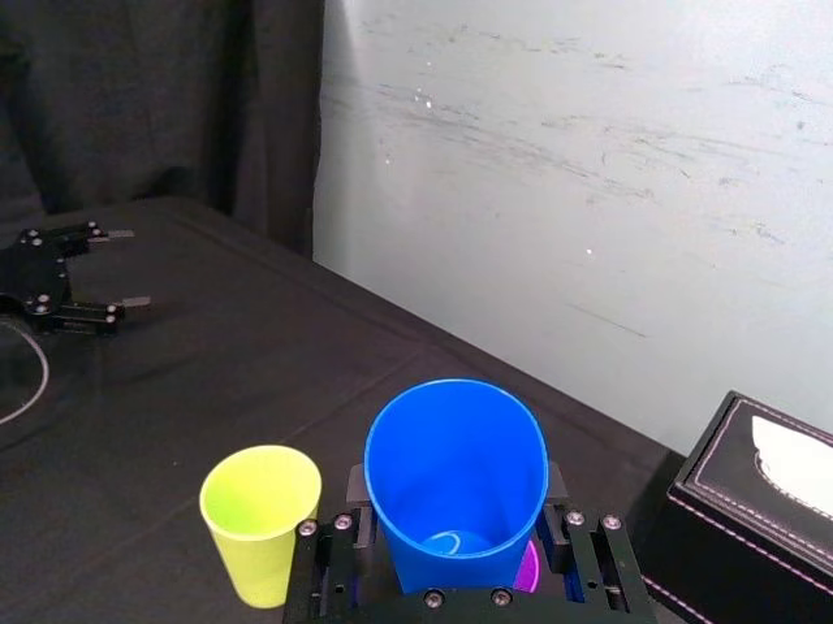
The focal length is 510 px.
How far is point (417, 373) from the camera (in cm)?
51.3
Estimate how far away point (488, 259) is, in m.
0.835
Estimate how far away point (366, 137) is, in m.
0.920
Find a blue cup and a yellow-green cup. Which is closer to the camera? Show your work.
Blue cup: at (454, 481), depth ≈ 19.7 cm
Yellow-green cup: at (260, 521), depth ≈ 32.4 cm
Compare the depths: 19.7 < 32.4
Answer: blue cup
